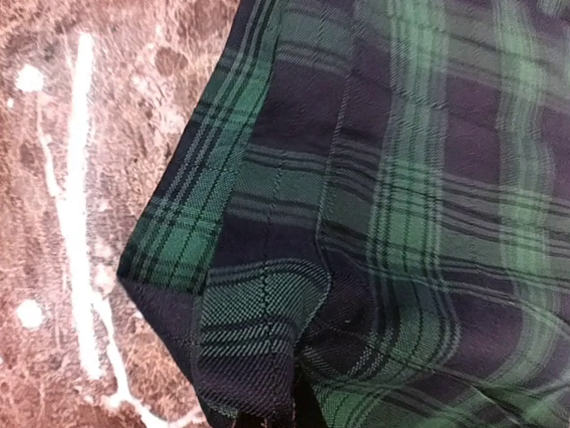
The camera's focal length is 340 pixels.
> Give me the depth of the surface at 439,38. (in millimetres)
176
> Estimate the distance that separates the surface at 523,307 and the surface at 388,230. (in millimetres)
98
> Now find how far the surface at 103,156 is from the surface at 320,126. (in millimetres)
103
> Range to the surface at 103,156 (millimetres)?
144
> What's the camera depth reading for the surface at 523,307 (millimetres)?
160
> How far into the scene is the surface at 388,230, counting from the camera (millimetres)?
162
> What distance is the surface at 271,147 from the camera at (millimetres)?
152
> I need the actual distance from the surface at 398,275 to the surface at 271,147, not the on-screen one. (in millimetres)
86
